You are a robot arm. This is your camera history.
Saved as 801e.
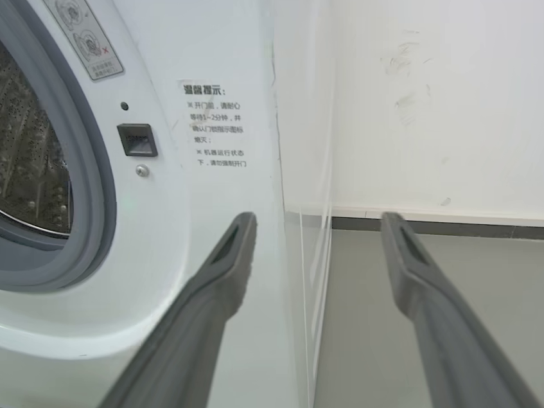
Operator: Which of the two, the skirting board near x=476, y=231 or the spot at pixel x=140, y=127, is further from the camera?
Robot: skirting board near x=476, y=231
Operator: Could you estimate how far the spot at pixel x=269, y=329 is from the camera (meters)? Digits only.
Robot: 0.269
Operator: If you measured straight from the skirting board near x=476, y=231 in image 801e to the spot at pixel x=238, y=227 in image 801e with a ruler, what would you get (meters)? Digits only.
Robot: 0.899
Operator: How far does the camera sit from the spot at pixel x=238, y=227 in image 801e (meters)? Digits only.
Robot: 0.101
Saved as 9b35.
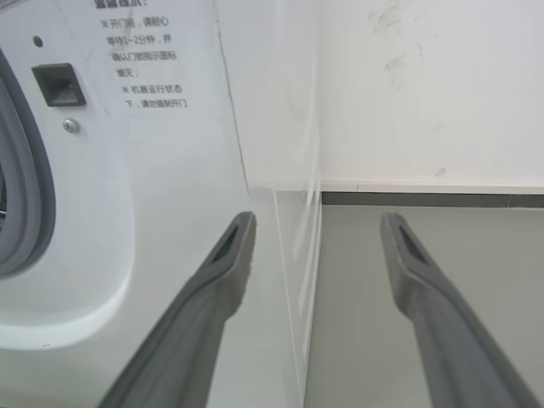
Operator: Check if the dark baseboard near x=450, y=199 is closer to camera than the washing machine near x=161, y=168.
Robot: No
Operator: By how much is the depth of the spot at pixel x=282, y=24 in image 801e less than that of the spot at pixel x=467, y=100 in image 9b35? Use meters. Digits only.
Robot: 0.477
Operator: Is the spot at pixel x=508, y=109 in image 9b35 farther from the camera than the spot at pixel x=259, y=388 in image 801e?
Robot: Yes
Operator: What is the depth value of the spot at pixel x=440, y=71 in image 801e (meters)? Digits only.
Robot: 0.645
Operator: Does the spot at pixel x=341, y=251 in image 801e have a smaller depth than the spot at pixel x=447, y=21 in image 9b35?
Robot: No
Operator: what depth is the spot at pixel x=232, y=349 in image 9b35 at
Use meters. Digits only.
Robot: 0.275
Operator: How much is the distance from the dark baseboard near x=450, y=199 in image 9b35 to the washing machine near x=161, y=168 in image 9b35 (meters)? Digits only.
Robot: 0.803
